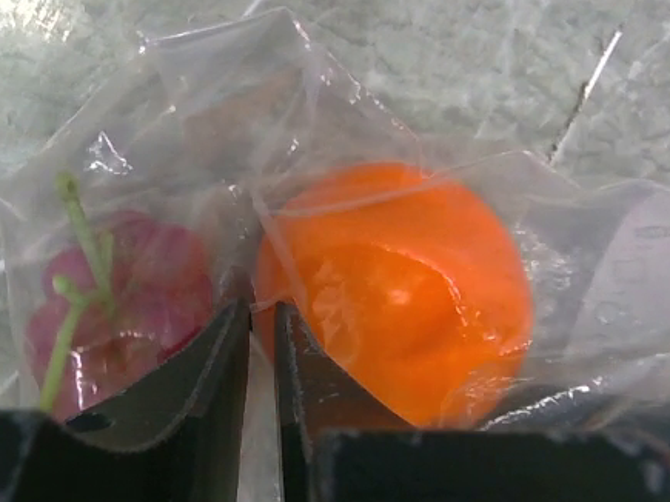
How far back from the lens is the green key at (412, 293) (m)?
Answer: Can't see any green key.
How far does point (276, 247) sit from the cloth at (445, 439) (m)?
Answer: Not in this picture.
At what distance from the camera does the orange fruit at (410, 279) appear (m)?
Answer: 0.172
